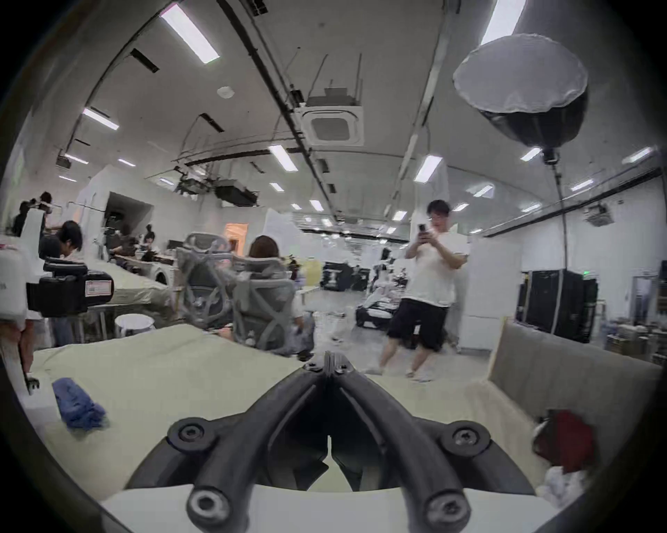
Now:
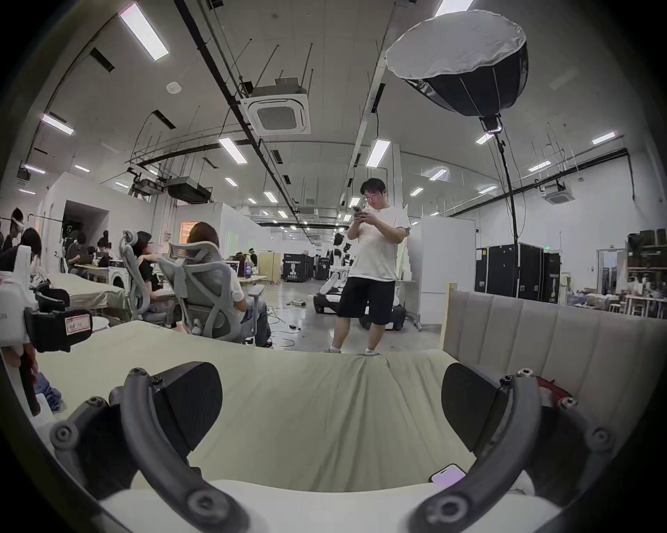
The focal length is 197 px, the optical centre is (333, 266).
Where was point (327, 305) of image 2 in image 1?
[368, 320]
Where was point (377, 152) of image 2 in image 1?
[429, 168]
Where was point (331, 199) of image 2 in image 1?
[375, 210]
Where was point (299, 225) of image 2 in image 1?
[341, 234]
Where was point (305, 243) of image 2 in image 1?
[345, 252]
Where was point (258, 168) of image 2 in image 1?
[306, 176]
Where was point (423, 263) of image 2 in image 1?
[468, 285]
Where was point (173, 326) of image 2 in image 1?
[217, 330]
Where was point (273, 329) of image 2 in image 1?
[316, 340]
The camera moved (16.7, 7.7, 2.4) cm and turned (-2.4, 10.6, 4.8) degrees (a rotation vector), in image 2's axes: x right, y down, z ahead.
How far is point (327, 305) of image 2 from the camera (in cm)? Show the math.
Match in image 1: (368, 320)
Lens distortion: small
Corrected for the turn = (368, 320) rotated by (2.4, -10.6, -4.8) degrees = (335, 309)
Parallax in x = 335 - 327 = 8 px, too small to triangulate
Estimated depth ~ 355.0 cm
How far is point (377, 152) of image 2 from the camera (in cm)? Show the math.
Match in image 1: (429, 168)
Lens distortion: too large to triangulate
Estimated depth ~ 372.0 cm
